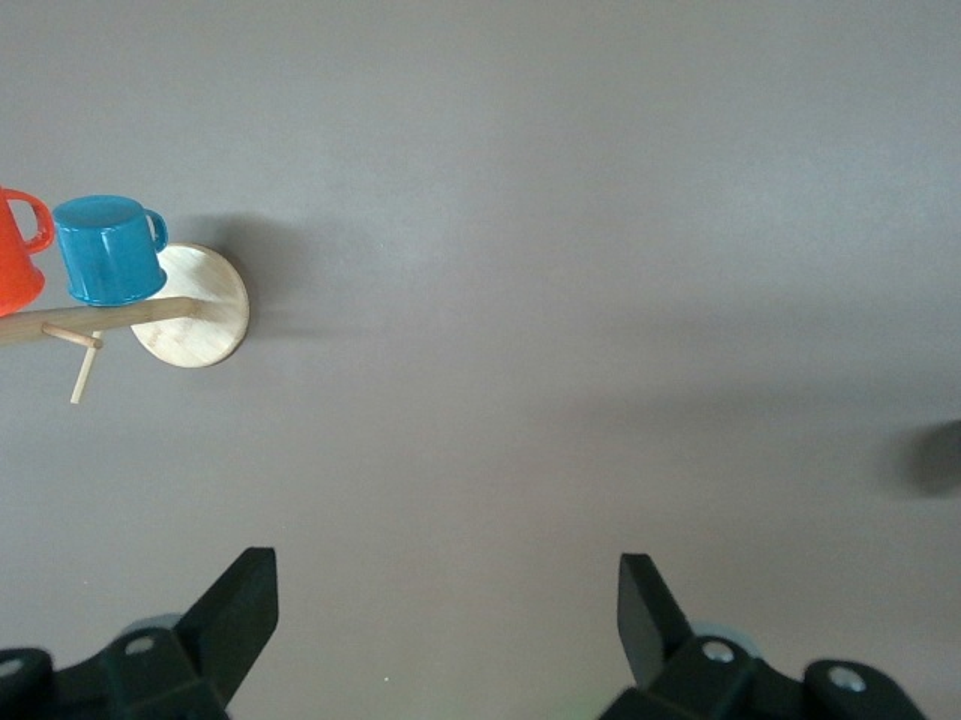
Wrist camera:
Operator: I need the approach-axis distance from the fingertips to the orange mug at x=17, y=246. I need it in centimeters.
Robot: 20.4 cm.
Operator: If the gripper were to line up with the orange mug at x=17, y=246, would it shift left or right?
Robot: Left.
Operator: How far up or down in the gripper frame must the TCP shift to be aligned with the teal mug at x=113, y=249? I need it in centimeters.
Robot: 12.9 cm up.
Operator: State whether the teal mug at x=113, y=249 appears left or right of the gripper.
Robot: Left.
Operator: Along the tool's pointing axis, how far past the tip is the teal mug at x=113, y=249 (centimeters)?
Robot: 30.6 cm.
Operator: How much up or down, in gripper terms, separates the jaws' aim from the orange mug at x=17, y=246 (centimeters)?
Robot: 11.9 cm up.
